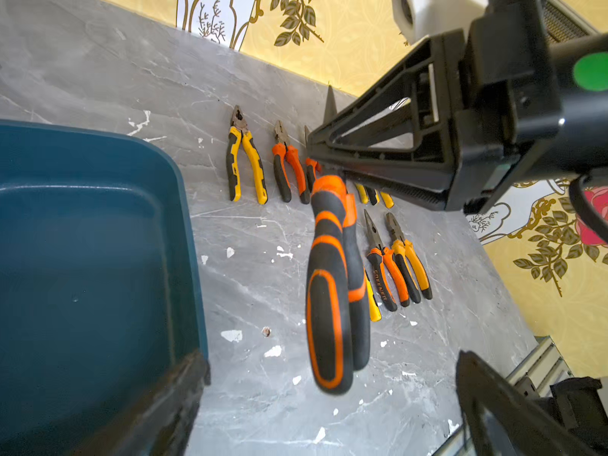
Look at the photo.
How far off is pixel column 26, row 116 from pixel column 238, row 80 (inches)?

A straight line from pixel column 238, row 80 to pixel column 26, row 116 would be 11.9 inches long.

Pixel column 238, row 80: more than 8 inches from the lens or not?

Yes.

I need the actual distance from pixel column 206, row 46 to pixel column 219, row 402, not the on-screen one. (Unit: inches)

Between pixel column 206, row 46 and pixel column 219, row 402, the distance is 21.6 inches.

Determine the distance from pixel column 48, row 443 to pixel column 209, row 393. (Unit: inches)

The direct distance between pixel column 48, row 443 and pixel column 209, row 393 works out to 4.0 inches.

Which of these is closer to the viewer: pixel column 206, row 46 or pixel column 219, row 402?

Of pixel column 206, row 46 and pixel column 219, row 402, the one in front from the camera's view is pixel column 219, row 402.

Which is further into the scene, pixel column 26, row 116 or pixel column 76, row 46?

Seen from the camera, of pixel column 26, row 116 and pixel column 76, row 46 the further one is pixel column 76, row 46.

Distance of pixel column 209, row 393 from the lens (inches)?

The photo places pixel column 209, row 393 at a depth of 9.7 inches.

